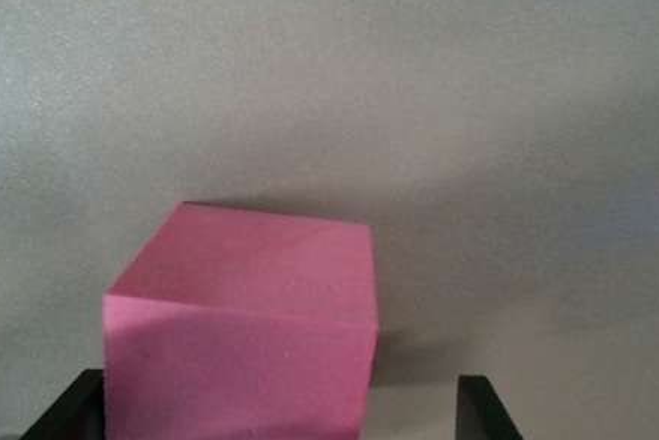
Find the offset of the crimson block @ (240, 368) from the fingertip point, expressed in the gripper frame. (Unit: meters)
left by 0.01, up by 0.03 and back by 0.04

